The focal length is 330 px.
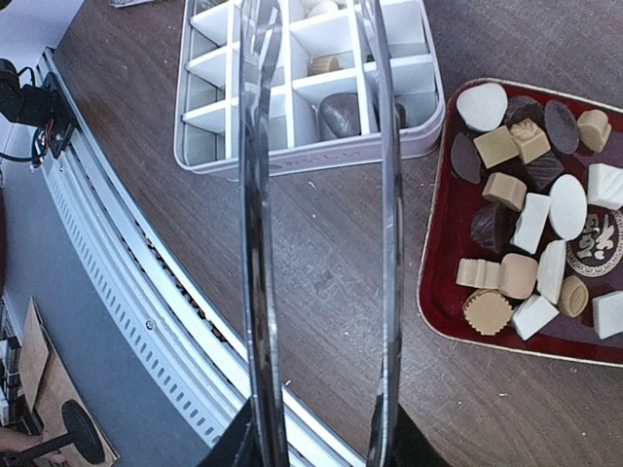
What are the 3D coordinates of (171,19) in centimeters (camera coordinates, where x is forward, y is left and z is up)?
(30.2, 16.6, 24.2)

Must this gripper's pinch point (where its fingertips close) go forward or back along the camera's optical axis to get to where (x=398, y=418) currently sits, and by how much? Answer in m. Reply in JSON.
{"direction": "back", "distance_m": 0.019}

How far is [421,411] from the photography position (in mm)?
211

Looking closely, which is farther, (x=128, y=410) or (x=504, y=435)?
(x=128, y=410)

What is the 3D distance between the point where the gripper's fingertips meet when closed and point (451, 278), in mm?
142

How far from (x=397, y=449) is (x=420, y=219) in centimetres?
17.0

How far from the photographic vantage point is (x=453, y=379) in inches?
8.03

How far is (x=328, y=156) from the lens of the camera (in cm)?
20.8

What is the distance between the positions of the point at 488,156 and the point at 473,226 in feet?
0.145

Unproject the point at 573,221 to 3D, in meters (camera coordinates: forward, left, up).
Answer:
(0.161, -0.158, 0.006)

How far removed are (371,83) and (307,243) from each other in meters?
0.122

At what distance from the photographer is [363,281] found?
22.8 centimetres

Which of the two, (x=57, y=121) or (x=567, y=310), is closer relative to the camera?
(x=567, y=310)

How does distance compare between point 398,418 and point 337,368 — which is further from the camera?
point 337,368

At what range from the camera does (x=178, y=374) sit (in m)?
0.288

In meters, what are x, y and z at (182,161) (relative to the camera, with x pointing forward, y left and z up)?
(0.220, 0.096, 0.050)

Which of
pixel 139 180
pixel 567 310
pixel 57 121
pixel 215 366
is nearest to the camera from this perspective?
pixel 567 310

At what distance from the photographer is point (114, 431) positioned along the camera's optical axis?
338 millimetres

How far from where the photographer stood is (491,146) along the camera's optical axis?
0.178 meters

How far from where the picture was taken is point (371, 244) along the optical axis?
226 millimetres

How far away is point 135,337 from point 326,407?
21.8 cm

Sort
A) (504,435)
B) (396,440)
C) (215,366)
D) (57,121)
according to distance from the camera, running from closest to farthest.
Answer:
1. (396,440)
2. (504,435)
3. (215,366)
4. (57,121)

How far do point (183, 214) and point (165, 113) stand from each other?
0.109 meters

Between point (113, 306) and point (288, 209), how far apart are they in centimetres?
24.6

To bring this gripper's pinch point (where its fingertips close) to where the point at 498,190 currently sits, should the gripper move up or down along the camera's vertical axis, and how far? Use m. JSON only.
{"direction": "up", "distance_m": 0.078}

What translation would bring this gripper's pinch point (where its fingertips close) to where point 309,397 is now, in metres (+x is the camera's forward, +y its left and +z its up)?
(0.151, 0.007, -0.079)

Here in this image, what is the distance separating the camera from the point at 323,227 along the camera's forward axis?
9.38 inches
